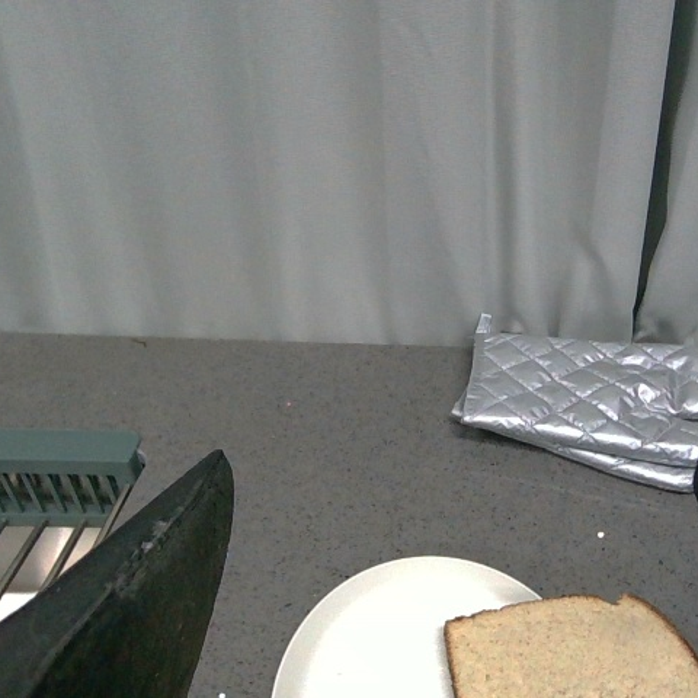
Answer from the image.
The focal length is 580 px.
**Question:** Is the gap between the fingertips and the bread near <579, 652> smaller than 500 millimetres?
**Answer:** Yes

